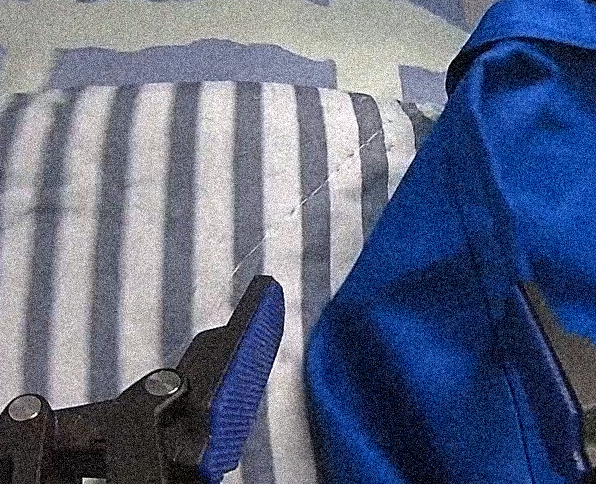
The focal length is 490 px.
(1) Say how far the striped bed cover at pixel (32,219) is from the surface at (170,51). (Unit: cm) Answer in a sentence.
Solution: Between the striped bed cover at pixel (32,219) and the surface at (170,51), the distance is 8.8 cm.
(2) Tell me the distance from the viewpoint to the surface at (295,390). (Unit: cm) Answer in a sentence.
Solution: The camera is separated from the surface at (295,390) by 13.4 cm.
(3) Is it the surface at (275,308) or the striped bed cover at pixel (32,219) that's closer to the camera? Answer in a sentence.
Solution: Comparing the surface at (275,308) and the striped bed cover at pixel (32,219), the smaller distance from the camera belongs to the surface at (275,308).
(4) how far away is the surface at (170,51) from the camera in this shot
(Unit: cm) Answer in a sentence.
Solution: From where the picture was taken, the surface at (170,51) is about 18.0 cm away.
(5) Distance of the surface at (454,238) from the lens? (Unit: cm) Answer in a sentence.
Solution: The estimated depth of the surface at (454,238) from the camera is 12.1 cm.
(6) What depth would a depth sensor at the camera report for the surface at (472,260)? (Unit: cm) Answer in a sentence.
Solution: The surface at (472,260) lies at roughly 11.9 cm from the camera.
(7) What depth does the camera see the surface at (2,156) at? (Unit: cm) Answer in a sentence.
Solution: The estimated depth of the surface at (2,156) from the camera is 13.9 cm.
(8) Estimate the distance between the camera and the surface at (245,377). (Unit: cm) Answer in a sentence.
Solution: The estimated depth of the surface at (245,377) from the camera is 9.2 cm.
